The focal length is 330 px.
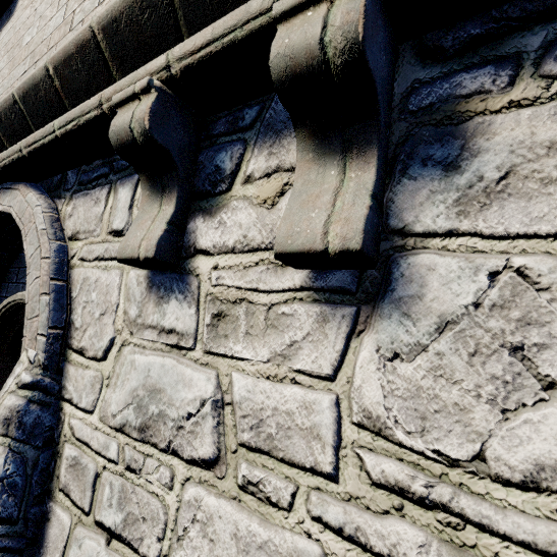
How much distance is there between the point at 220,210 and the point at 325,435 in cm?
107

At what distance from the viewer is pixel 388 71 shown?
1.14 meters

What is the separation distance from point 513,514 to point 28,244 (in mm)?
3102

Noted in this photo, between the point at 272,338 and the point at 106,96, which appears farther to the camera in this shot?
the point at 106,96

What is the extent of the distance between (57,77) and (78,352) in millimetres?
1806

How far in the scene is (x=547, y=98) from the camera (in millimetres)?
935

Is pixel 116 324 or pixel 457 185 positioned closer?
pixel 457 185

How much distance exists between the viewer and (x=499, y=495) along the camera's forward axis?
0.81 metres

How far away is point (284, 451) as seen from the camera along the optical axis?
3.71 feet

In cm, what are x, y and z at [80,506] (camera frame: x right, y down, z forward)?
(-106, 123, 169)

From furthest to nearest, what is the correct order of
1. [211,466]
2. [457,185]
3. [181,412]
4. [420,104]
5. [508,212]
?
1. [181,412]
2. [211,466]
3. [420,104]
4. [457,185]
5. [508,212]

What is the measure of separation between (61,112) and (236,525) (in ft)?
8.96

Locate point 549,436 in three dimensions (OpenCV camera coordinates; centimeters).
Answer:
(64, 37, 78)

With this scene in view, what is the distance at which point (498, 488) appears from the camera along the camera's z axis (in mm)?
812

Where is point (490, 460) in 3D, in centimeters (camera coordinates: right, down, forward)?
(53, 46, 83)

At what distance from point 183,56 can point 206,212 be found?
68 cm

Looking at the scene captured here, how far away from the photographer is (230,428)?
4.18 ft

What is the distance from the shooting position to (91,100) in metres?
1.89

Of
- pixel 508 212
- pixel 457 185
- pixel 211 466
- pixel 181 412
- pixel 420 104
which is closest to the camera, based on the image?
pixel 508 212

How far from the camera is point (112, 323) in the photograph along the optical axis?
1874 mm

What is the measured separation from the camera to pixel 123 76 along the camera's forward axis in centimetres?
186

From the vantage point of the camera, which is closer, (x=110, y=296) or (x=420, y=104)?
(x=420, y=104)

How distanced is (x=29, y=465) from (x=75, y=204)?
179 cm
